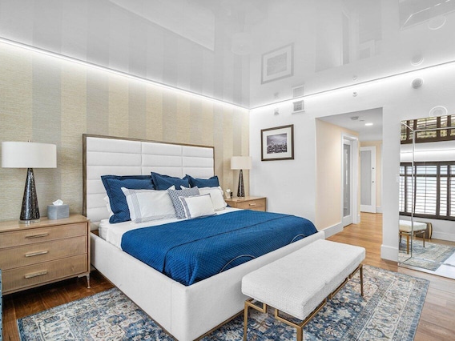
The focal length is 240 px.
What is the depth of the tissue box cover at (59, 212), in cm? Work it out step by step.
Edge pixels: (47, 212), (69, 212)
True size ~ 23.7 cm
Size in pixels = 69 - 47 = 22 px
Depth = focal length * true size / size in pixels = 240 * 23.7 / 22 = 258.5 cm
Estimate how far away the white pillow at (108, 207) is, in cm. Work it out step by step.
Edge pixels: (105, 195), (111, 216)
True size ~ 27.4 cm
Size in pixels = sqrt((111 - 105)**2 + (216 - 195)**2) = 22 px
Depth = focal length * true size / size in pixels = 240 * 27.4 / 22 = 298.9 cm
